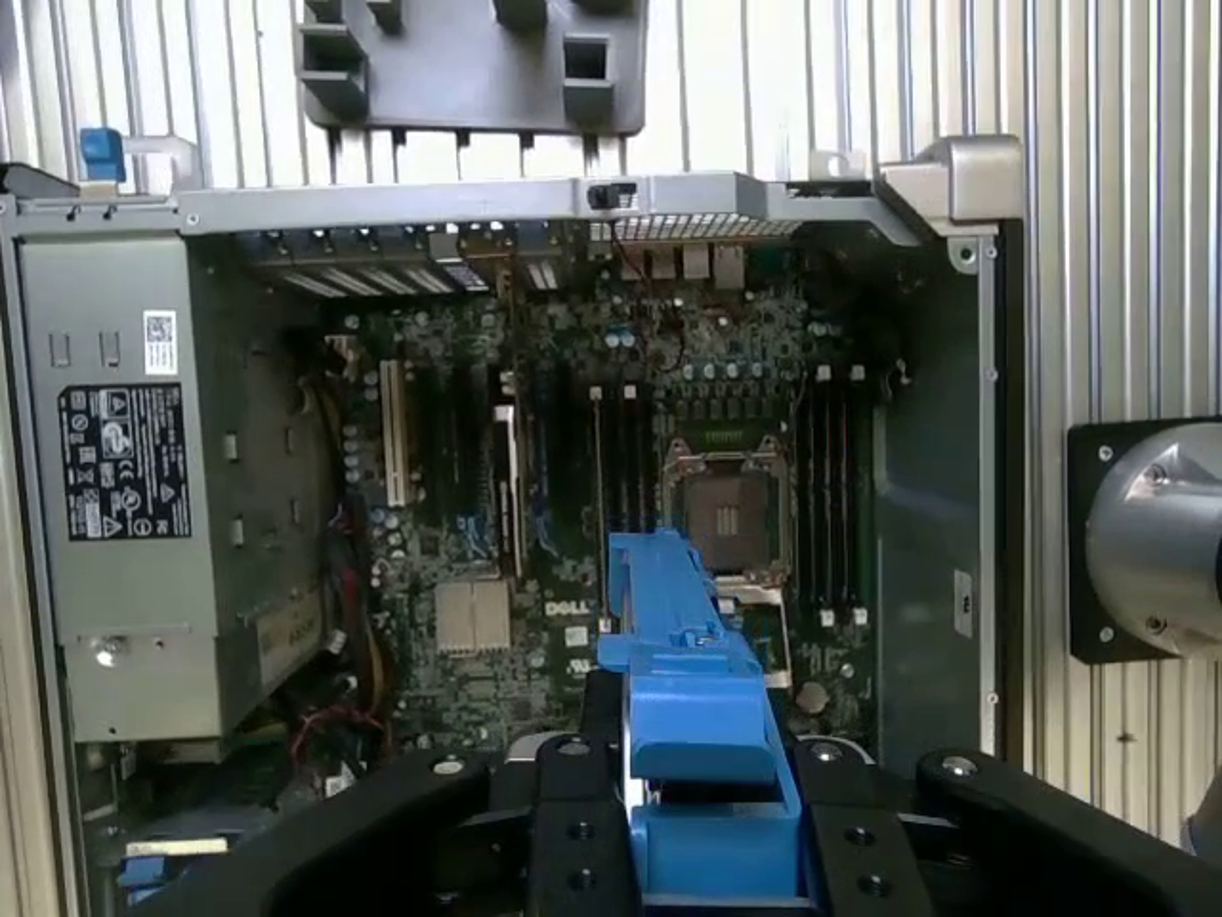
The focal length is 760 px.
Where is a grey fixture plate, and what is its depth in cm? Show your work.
Pixel: (461, 67)
Edge pixels: (298, 67), (644, 67)
Span in pixels = 644 − 298 = 346 px
True span ≈ 20.3 cm
Distance = focal length × true span / span in pixels = 760 × 20.3 / 346 = 44.6 cm
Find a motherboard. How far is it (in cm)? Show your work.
Pixel: (690, 390)
Edge pixels: (345, 490), (872, 487)
Span in pixels = √((872 − 345)² + (490 − 487)²) = 527 px
True span ≈ 32.6 cm
Distance = focal length × true span / span in pixels = 760 × 32.6 / 527 = 47.0 cm
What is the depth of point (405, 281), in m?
0.408
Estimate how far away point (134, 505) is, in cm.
31.5
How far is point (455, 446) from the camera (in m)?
0.465
